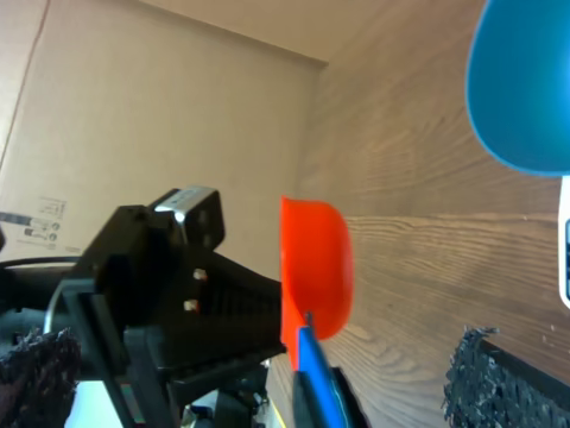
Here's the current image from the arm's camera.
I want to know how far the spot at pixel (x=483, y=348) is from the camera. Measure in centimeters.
8.5 cm or so.
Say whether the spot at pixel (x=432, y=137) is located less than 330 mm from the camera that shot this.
No.
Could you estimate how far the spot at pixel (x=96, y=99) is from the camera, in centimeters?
Approximately 77.0 cm.
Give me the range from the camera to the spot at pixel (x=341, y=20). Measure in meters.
The spot at pixel (x=341, y=20) sits about 0.726 m away.
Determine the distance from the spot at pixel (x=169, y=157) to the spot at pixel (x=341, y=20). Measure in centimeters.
Somewhere around 44.2 cm.
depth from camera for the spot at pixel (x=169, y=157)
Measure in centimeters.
That's 82.5 cm.
